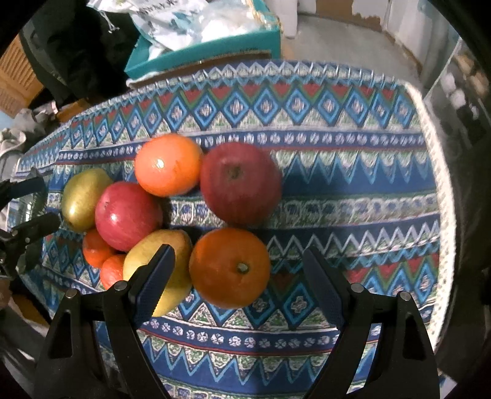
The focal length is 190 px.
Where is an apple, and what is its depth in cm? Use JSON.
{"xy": [239, 179], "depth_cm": 13.1}
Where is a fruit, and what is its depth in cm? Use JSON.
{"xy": [229, 262], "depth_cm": 12.0}
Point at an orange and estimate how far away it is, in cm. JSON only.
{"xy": [168, 164], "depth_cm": 14.2}
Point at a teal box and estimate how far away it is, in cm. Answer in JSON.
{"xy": [260, 40], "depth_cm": 27.7}
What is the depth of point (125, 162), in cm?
21.8
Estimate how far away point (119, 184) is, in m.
0.15
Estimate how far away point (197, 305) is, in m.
0.16
